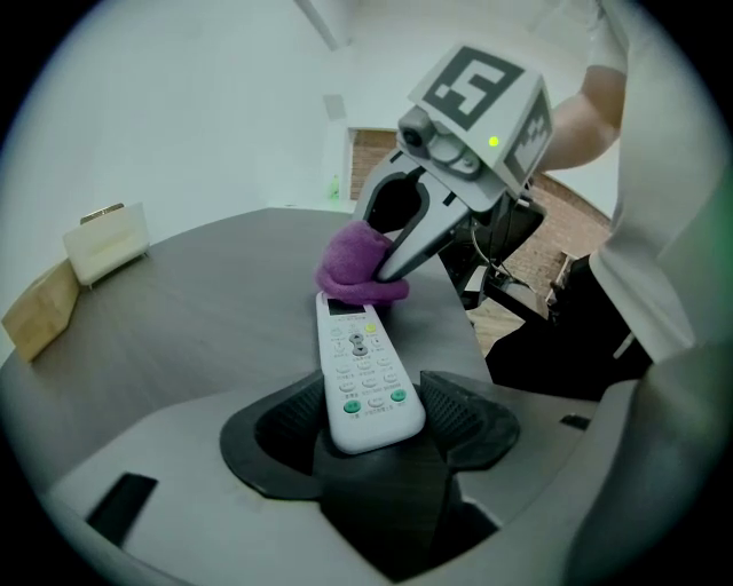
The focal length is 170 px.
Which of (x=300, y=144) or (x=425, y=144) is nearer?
(x=425, y=144)

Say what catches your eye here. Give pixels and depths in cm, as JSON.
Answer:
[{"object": "white remote control", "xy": [362, 372], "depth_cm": 8.9}, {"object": "cloth", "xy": [354, 267], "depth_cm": 13.3}]

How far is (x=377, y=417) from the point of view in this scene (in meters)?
0.068

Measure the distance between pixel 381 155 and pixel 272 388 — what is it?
5.764 feet

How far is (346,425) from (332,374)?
0.028 metres

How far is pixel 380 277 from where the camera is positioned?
0.147 m

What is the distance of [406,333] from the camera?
0.151m

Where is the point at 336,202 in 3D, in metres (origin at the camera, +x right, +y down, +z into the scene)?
(-0.245, -0.629, 1.139)

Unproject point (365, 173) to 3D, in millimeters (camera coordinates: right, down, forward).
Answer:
(-42, -1058, 1388)

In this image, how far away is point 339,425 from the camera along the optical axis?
64 mm

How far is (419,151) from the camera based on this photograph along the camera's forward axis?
0.365 ft

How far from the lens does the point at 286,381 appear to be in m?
0.105

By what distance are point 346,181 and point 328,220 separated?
1.096 meters

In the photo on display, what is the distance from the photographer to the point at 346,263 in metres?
0.131

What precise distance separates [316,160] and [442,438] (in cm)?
150.0

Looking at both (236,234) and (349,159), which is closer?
(236,234)

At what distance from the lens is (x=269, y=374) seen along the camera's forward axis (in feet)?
0.332

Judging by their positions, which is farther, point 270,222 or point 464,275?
point 464,275
